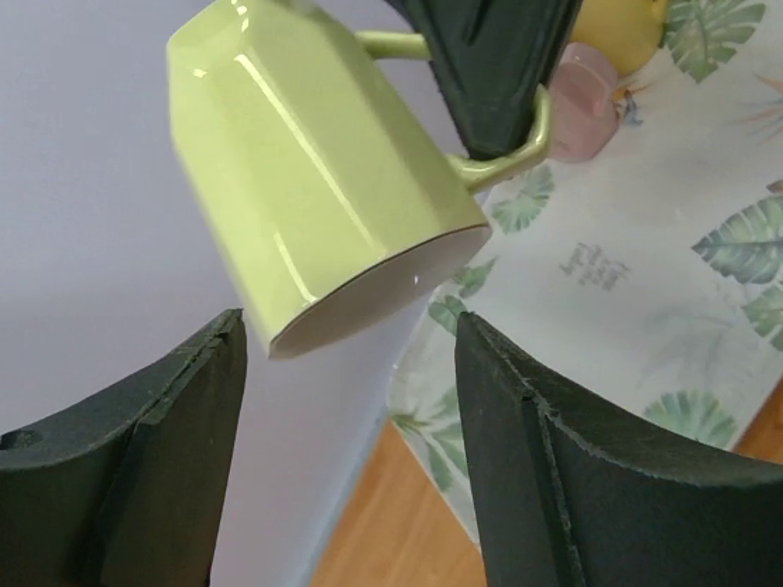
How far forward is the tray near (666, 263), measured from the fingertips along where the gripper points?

~17.0 centimetres

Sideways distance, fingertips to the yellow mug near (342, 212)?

left: 0.2 centimetres

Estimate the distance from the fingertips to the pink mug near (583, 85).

~36.0 centimetres

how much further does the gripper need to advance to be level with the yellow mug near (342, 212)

~3.3 centimetres

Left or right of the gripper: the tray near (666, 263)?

right

